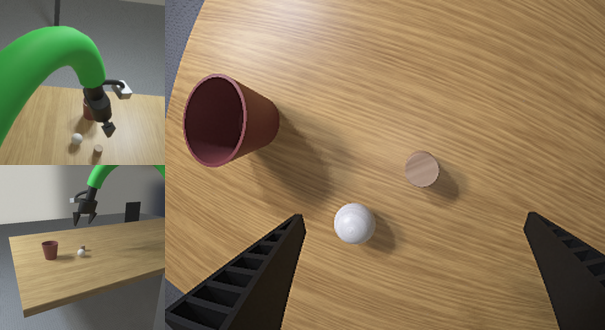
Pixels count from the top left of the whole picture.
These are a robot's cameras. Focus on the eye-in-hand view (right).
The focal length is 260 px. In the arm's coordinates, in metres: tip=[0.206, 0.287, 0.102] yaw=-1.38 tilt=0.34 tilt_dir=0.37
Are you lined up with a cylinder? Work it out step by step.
Cylinder: pixel (421, 169)
Going straight down, the gripper lands at: (415, 178)
Offset right in the picture ≈ 0.006 m
Offset up in the picture ≈ 0.008 m
Picture right, in the arm's axes = (cos(yaw), sin(yaw)) = (cos(-1.38), sin(-1.38)) = (0.190, -0.982)
Picture up, in the arm's axes = (-sin(yaw), cos(yaw)) = (0.982, 0.190)
Move = offset right × picture right + offset up × picture up = 0.006 × (0.190, -0.982) + 0.008 × (0.982, 0.190) = (0.009, -0.004) m
Goal = tip + move = (0.206, 0.287) + (0.009, -0.004) = (0.215, 0.283) m
Distance to move = √(0.009² + (-0.004)²) = 0.010 m
Lined up (within 0.02 m)? 0.010 < 0.02, so yes
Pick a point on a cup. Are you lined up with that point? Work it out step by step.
Cup: pixel (224, 120)
Going straight down, the gripper lands at: (415, 178)
Offset right in the picture ≈ -0.198 m
Offset up in the picture ≈ 0.057 m
Picture right, in the arm's axes = (cos(yaw), sin(yaw)) = (cos(-1.38), sin(-1.38)) = (0.190, -0.982)
Picture up, in the arm's axes = (-sin(yaw), cos(yaw)) = (0.982, 0.190)
Move = offset right × picture right + offset up × picture up = -0.198 × (0.190, -0.982) + 0.057 × (0.982, 0.190) = (0.018, 0.205) m
Goal = tip + move = (0.206, 0.287) + (0.018, 0.205) = (0.224, 0.492) m
Distance to move = √(0.018² + 0.205²) = 0.206 m
Lined up (within 0.02 m)? 0.206 ≥ 0.02, so no
